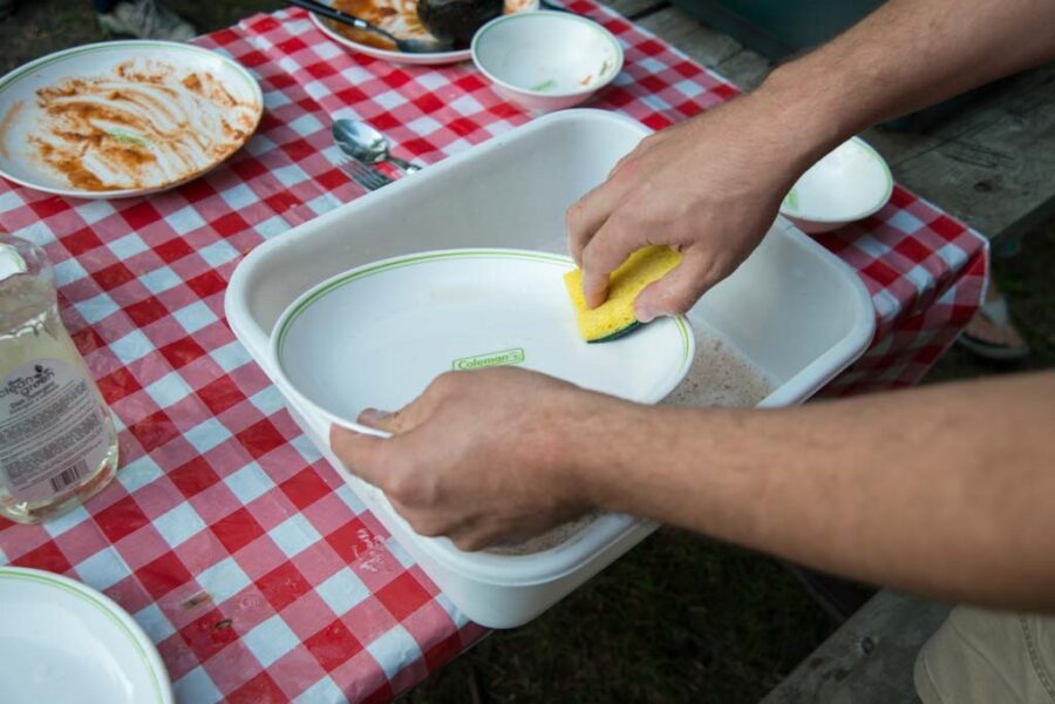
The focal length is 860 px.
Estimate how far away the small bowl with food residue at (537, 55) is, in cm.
124.9
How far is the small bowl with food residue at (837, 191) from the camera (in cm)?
110.4
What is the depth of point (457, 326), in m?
0.811
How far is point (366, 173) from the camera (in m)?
1.068
